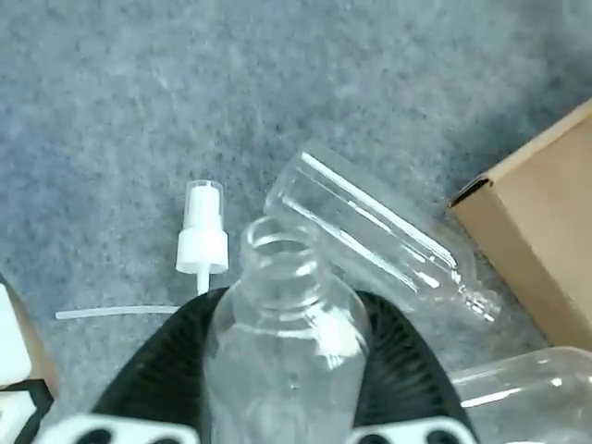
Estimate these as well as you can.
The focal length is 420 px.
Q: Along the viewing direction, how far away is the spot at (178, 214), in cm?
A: 20.5 centimeters
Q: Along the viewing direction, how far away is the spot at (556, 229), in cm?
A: 21.4 centimeters
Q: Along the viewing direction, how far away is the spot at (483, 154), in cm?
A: 22.3 centimeters
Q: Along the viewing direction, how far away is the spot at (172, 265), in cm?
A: 20.0 centimeters
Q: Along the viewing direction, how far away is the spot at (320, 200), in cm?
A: 21.2 centimeters
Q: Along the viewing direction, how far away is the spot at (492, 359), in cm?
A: 19.9 centimeters
